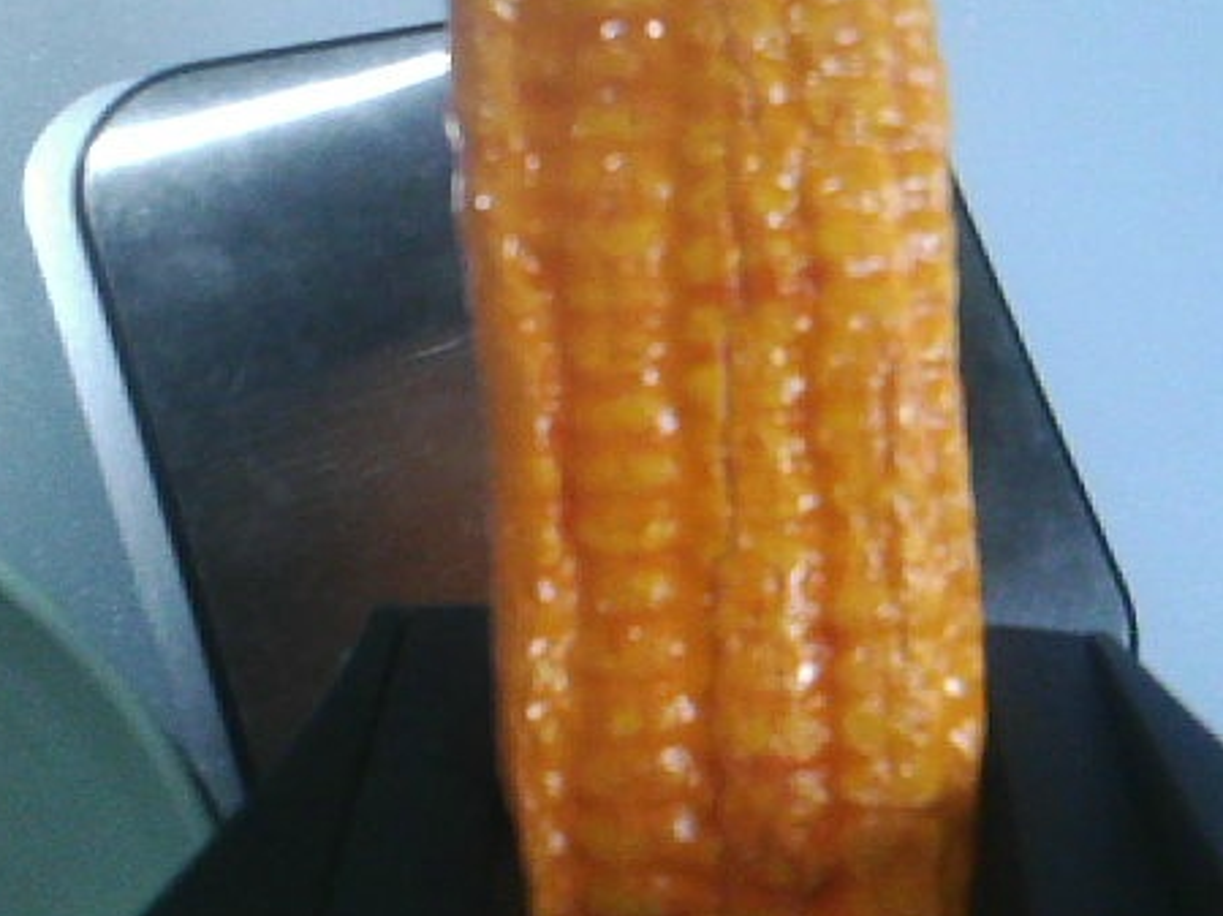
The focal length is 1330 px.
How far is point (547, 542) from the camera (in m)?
0.090
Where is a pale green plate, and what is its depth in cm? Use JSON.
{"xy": [36, 805], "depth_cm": 18.1}
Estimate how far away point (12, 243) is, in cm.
21.3
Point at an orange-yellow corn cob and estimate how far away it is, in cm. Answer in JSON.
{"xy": [707, 207], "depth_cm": 9.2}
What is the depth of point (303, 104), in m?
0.195
